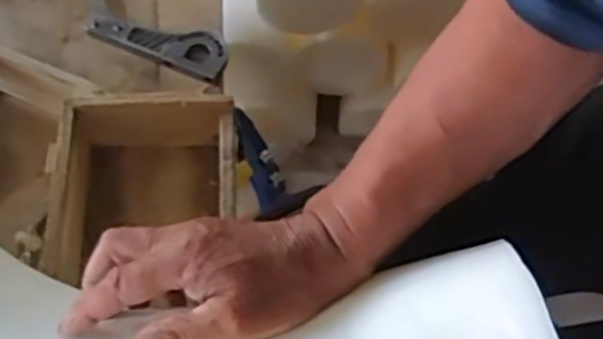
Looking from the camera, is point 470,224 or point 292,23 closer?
point 470,224

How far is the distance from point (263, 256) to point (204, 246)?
3.2cm

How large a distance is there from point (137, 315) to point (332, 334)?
0.386ft

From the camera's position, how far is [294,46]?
3.075ft

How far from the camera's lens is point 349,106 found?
1.024m

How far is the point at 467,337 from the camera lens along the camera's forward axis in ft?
1.208

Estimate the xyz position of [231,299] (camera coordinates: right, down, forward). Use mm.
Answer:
(-37, 67, 375)

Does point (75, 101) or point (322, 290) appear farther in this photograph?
point (75, 101)

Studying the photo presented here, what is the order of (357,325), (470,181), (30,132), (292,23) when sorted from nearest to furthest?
(357,325) < (470,181) < (30,132) < (292,23)

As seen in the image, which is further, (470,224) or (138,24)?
(138,24)

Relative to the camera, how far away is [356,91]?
101.1cm

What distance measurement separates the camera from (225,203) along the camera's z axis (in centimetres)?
59.3

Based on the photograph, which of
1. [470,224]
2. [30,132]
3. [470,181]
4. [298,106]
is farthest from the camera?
[298,106]

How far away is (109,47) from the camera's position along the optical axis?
2.405 ft

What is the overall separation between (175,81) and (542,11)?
0.404 metres

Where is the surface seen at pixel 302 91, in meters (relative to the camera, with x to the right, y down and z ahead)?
(0.000, -0.114, 1.050)

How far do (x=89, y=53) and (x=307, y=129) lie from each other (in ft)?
1.340

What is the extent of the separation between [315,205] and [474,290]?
0.332 feet

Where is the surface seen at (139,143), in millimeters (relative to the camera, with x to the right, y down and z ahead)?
(-157, -25, 678)

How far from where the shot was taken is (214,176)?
66.4 centimetres

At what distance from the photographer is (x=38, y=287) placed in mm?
444

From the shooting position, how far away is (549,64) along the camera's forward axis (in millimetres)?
413

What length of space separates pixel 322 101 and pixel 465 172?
65.1 cm
